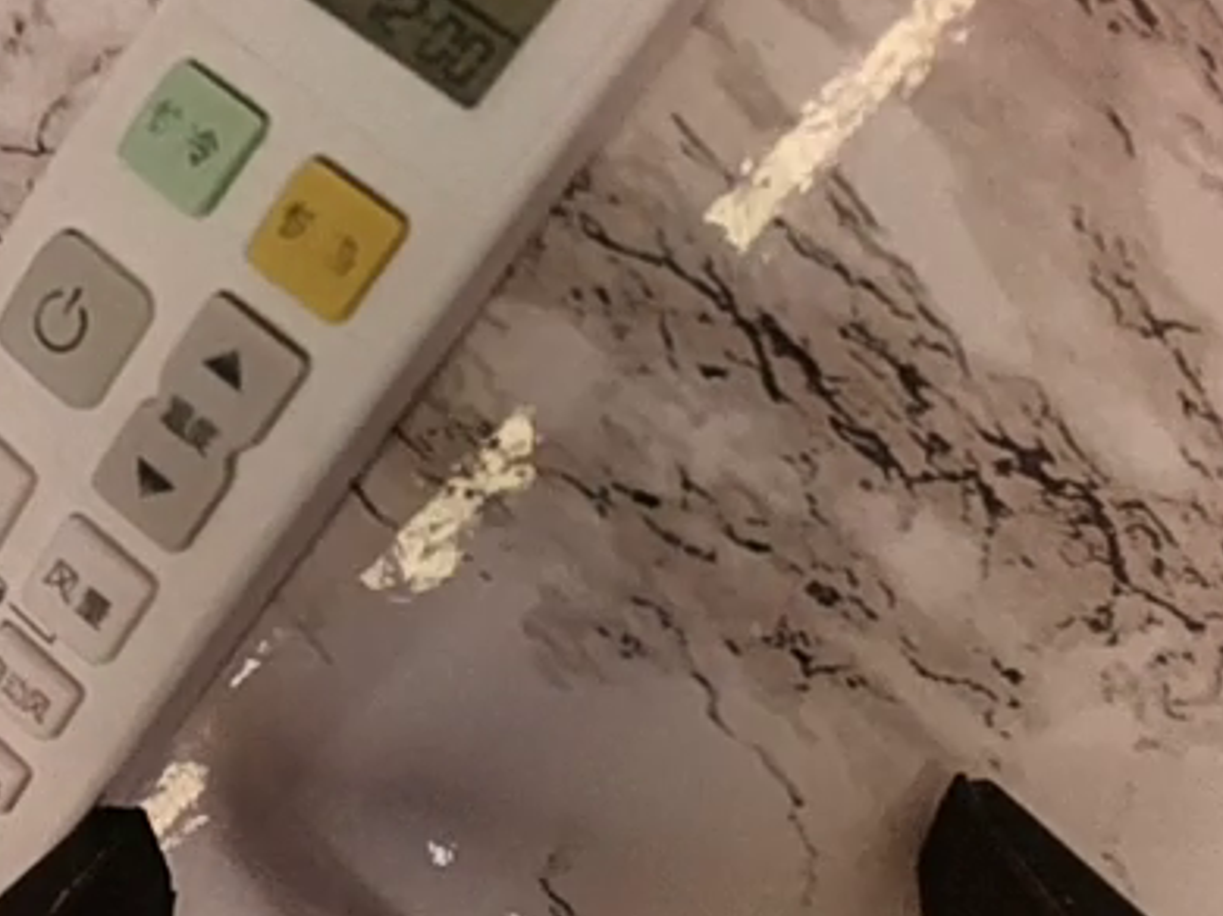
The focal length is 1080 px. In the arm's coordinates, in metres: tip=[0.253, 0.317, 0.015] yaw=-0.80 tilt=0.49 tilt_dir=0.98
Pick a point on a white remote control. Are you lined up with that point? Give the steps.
White remote control: pixel (365, 92)
Spot straight below the gripper: (553, 832)
Gap right in the picture ≈ -0.012 m
Gap up in the picture ≈ 0.068 m
Picture right, in the arm's axes = (cos(yaw), sin(yaw)) = (cos(-0.80), sin(-0.80)) = (0.697, -0.717)
Picture up, in the arm's axes = (-sin(yaw), cos(yaw)) = (0.717, 0.697)
Move = gap right × picture right + gap up × picture up = -0.012 × (0.697, -0.717) + 0.068 × (0.717, 0.697) = (0.040, 0.056) m
New position = tip + move = (0.253, 0.317) + (0.040, 0.056) = (0.293, 0.373) m
Length of the move = √(0.040² + 0.056²) = 0.069 m
Lined up (within 0.02 m)? 0.069 ≥ 0.02, so no
